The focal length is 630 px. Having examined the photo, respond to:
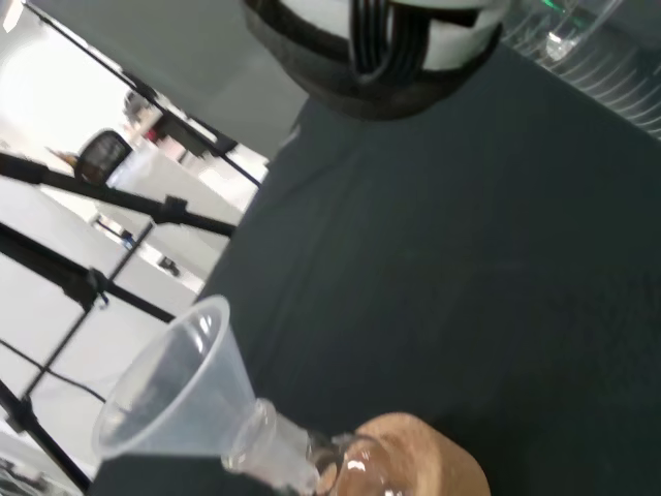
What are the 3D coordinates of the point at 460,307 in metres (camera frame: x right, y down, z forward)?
(0.067, 0.031, 0.333)

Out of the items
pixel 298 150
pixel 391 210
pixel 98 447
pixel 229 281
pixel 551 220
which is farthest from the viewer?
pixel 298 150

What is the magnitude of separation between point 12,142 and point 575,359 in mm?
5730

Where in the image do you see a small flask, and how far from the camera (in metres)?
(357, 469), 0.240 metres

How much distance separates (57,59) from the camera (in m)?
5.612

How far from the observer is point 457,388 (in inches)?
11.66

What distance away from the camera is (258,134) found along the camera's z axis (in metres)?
2.075

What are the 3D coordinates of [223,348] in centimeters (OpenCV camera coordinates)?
(-3.4, 3.1, 19.6)

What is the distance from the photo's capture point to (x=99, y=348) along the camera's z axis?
2238mm

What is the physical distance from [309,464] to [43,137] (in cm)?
578.2

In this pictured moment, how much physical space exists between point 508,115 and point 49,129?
5.680 meters

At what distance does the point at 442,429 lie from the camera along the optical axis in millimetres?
286

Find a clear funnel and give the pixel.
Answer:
(175, 386)

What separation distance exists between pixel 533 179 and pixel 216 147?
3.107 m

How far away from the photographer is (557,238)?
307 mm

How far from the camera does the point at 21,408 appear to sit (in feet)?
2.899

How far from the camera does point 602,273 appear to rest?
27.0cm

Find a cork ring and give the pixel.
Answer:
[434, 455]

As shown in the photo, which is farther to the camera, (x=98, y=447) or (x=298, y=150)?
(x=298, y=150)

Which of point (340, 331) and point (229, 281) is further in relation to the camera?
point (229, 281)
